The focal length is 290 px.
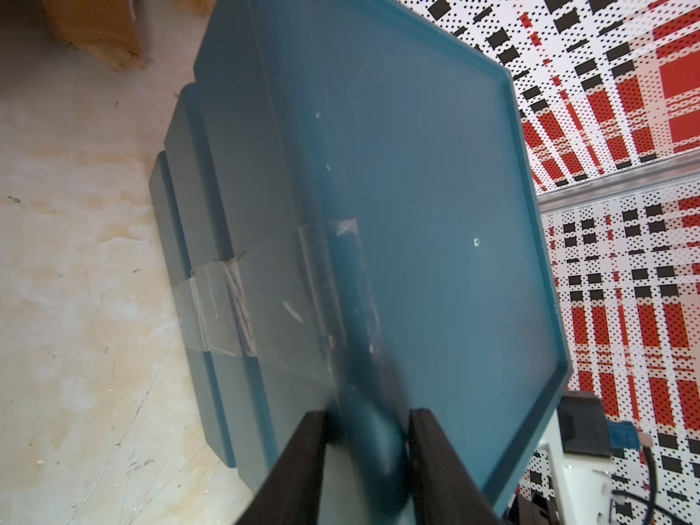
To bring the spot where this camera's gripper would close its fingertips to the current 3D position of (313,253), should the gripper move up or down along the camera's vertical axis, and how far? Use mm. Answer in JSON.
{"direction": "up", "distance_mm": 52}

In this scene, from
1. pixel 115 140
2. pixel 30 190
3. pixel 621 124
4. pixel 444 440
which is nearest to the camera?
pixel 444 440

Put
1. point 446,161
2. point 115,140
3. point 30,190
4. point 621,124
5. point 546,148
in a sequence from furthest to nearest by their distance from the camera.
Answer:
point 546,148 > point 621,124 > point 115,140 > point 30,190 > point 446,161

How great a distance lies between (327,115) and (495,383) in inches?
5.32

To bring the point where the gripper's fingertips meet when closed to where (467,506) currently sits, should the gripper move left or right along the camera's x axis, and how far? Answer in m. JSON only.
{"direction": "right", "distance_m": 0.019}

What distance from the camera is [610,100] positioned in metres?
0.415

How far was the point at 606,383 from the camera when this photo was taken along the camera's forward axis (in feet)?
1.725

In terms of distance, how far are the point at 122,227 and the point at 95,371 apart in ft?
0.324

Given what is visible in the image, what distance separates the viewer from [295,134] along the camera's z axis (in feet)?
0.277

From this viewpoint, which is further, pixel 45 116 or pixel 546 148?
pixel 546 148

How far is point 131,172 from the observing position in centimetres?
24.2

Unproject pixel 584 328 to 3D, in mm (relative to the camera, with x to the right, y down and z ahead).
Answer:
(469, 123, 567)

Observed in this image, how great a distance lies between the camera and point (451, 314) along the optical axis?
12.5cm

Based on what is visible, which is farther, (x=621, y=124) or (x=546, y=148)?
(x=546, y=148)

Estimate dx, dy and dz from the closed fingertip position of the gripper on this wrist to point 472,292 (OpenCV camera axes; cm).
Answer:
(5.5, -3.6, 4.3)

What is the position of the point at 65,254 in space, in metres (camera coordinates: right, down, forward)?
(-0.197, -0.005, 0.212)

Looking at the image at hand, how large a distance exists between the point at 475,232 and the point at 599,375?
0.602m

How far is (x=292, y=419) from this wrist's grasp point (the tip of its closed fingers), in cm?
2.8

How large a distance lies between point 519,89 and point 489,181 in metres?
0.372

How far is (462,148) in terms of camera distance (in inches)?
5.81

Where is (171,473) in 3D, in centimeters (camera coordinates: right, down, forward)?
(-13.7, 15.2, 23.4)

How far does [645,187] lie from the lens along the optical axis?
52.8cm

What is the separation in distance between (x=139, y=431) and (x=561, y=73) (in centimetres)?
59.9

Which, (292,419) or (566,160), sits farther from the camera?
(566,160)

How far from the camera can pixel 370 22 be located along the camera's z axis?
0.361 feet

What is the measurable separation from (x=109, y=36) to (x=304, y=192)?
10.03 inches

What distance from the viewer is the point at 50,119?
0.217 metres
